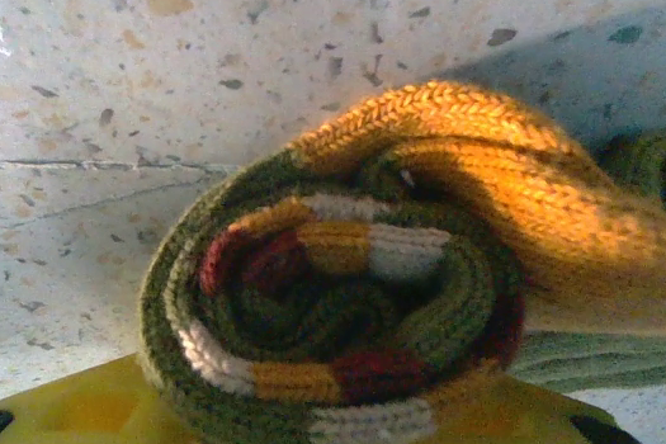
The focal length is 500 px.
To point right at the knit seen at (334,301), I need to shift 0.6 cm right and 3.1 cm up.
